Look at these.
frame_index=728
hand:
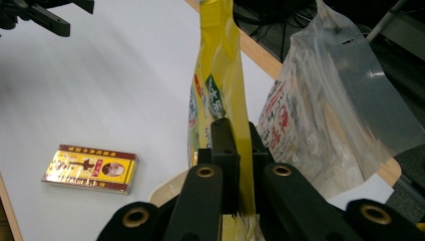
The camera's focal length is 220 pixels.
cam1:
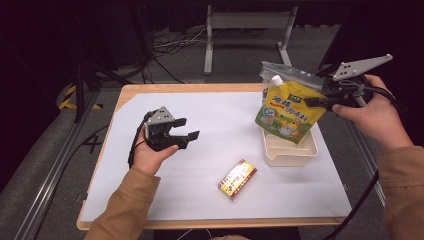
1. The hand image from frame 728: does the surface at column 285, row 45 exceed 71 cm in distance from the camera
yes
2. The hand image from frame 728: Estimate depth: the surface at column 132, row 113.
40.6 cm
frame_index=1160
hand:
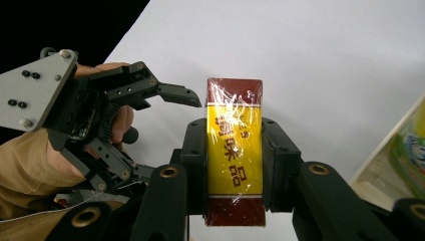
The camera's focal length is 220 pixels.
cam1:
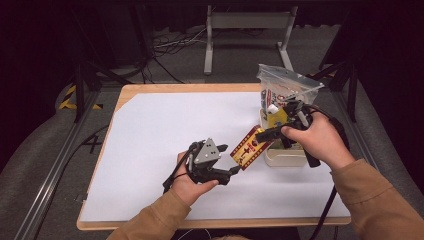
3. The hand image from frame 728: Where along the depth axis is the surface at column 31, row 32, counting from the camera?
48.2 cm
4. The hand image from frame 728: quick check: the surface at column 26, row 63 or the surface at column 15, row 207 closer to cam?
the surface at column 15, row 207
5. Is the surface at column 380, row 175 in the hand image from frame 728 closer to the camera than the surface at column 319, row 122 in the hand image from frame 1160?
no
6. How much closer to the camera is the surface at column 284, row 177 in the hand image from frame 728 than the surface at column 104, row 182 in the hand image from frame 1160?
11.4 cm
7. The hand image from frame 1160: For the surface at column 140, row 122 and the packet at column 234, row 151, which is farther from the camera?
the surface at column 140, row 122
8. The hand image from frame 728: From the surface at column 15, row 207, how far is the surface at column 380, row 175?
61.3 cm
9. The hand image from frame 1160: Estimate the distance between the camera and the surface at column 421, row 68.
23.9 cm
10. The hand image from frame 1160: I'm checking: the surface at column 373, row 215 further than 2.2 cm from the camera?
yes
